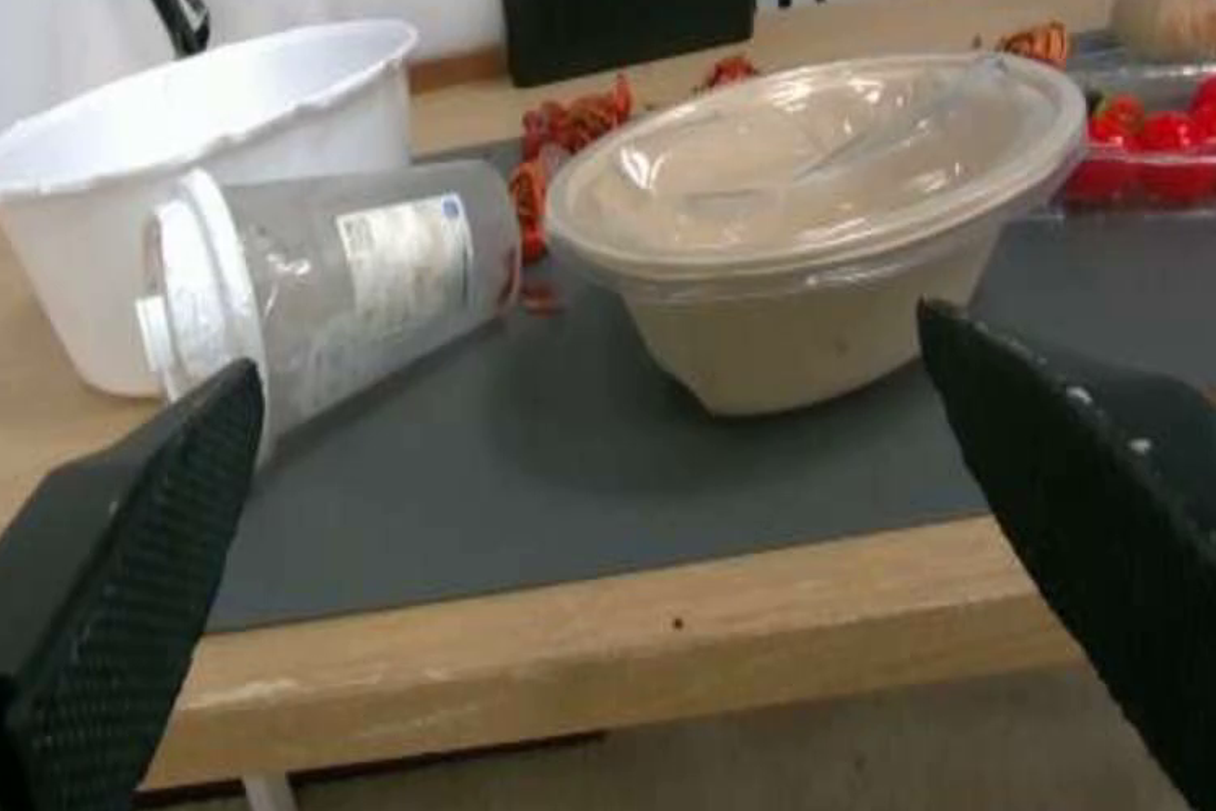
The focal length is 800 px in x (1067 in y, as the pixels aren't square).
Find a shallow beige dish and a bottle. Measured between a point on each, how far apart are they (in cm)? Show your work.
Shallow beige dish: at (772, 220), depth ≈ 24.0 cm
Bottle: at (332, 282), depth ≈ 30.9 cm
Gap in the image plane ≈ 15.0 cm
Depth gap = 30.9 - 24.0 = 6.9 cm
Distance = sqrt(gap in the image plane^2 + depth gap^2) = sqrt(15.0^2 + 6.9^2) = 16.5 cm
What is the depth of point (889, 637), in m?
0.226
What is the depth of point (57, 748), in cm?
7.3
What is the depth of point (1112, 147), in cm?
35.2
